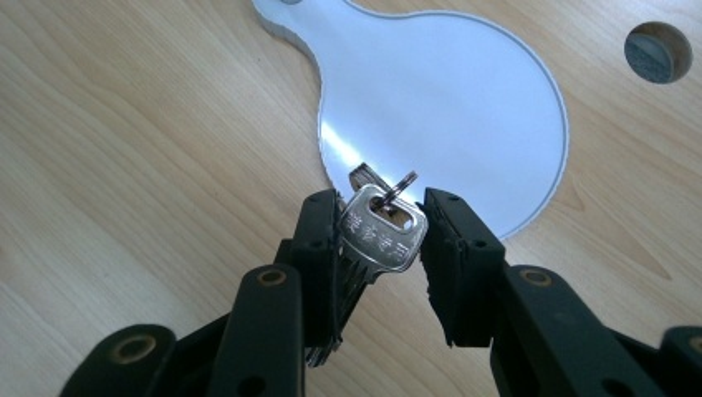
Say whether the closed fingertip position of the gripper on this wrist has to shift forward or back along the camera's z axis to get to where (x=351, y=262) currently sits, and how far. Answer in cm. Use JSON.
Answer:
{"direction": "back", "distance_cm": 2.2}

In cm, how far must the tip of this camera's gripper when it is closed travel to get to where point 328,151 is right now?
13.1

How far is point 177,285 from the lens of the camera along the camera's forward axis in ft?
0.78

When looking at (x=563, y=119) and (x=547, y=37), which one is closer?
(x=563, y=119)

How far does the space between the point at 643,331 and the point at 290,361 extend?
0.923 ft

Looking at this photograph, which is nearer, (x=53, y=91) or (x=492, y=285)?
(x=492, y=285)

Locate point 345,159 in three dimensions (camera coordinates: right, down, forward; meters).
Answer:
(-0.003, -0.025, 0.235)

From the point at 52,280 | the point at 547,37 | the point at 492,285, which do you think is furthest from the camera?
the point at 547,37

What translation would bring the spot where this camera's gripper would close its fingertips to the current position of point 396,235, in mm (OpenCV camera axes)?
(3, 3, -23)

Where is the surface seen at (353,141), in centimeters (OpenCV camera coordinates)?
(0.2, -3.7, 23.7)

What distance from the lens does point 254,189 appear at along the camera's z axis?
0.25 metres

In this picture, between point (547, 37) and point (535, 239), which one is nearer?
point (535, 239)

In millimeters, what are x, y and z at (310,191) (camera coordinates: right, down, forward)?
(-27, -5, 246)

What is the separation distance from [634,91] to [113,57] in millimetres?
380

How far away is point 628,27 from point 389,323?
0.28 meters

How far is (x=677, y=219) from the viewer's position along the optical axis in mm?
246

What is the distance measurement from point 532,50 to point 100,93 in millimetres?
314

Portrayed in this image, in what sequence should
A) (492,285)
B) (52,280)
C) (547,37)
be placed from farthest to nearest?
(547,37) → (52,280) → (492,285)

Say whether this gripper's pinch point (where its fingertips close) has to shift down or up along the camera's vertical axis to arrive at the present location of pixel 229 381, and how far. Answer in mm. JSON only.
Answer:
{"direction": "down", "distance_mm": 17}

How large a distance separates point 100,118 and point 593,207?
35.1 centimetres

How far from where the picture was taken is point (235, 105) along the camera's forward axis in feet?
0.84

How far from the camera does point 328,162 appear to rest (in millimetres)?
235

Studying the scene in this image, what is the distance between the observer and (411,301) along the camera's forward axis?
23.6 cm

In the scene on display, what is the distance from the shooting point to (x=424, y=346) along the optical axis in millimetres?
232

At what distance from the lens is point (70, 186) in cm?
24.6

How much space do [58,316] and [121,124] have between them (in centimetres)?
13.4

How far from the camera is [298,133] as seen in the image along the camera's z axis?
0.25 meters
